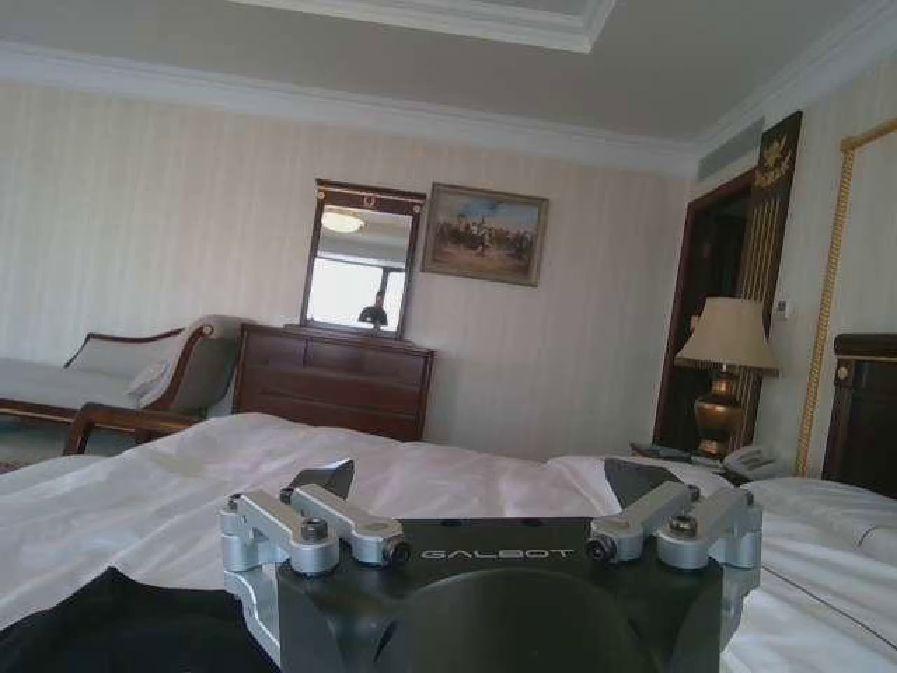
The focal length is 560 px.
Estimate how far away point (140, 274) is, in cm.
357.0
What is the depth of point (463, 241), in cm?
358.7
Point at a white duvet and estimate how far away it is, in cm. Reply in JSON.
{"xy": [135, 512], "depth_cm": 87.4}
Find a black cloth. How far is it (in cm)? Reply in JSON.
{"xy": [122, 624], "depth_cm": 52.7}
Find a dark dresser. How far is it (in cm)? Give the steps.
Location: (316, 377)
Edge pixels: (238, 367), (427, 394)
Size in the image = √((427 - 238)² + (394 - 367)²) = 191 px
Physical size ≈ 108.8 cm
Depth = focal length × physical size / size in the image = 560 × 108.8 / 191 = 319.0 cm
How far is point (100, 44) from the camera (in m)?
3.311
